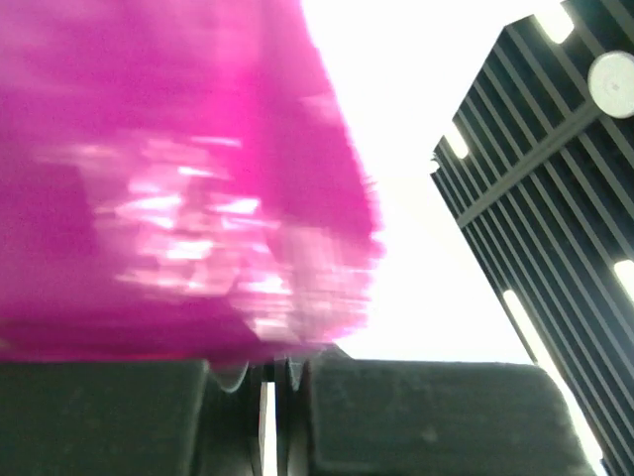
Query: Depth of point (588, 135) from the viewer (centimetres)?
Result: 223.1
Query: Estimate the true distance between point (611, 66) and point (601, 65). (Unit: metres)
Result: 0.040
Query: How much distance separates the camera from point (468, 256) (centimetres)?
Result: 89.9
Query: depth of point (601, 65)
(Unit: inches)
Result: 77.6
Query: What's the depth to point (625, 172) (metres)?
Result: 2.219
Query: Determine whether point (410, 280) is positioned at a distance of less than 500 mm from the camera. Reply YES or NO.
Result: NO
